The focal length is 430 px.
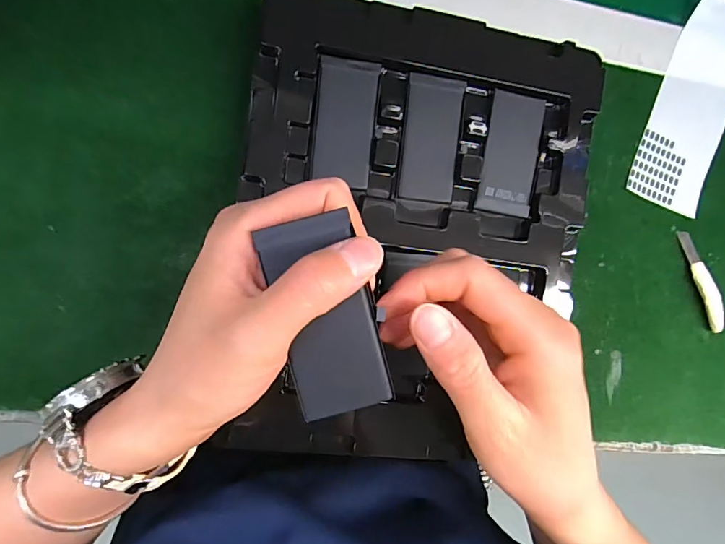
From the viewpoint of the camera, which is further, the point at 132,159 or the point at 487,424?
the point at 132,159

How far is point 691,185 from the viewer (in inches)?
13.32

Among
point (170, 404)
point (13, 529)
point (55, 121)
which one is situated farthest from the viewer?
point (55, 121)

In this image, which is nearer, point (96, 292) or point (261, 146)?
point (261, 146)

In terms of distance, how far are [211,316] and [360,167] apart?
146mm

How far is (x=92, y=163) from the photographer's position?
0.275 metres

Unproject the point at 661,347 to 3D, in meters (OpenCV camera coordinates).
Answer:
(0.241, 0.061, 0.347)

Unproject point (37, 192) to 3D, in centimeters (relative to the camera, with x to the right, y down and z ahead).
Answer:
(-20.5, -5.0, 27.4)

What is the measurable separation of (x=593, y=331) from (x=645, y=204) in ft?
0.349

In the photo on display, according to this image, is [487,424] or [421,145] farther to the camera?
[421,145]

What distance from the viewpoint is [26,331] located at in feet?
0.898

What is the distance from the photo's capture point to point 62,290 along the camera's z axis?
0.907 ft

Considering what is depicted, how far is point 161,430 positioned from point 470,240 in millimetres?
196

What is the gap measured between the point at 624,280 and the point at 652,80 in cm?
15.8

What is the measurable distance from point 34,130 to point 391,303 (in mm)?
258

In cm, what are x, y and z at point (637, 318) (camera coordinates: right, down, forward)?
(22.0, 3.7, 34.3)

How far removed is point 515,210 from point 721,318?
0.699 feet

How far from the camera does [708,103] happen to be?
339 millimetres

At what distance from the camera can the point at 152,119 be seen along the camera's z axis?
28.3 centimetres

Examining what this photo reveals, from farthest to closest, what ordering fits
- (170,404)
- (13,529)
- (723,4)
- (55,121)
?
(723,4) → (55,121) → (13,529) → (170,404)

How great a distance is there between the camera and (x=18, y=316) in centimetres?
27.4

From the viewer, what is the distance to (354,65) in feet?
0.856

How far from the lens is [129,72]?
27.9 cm
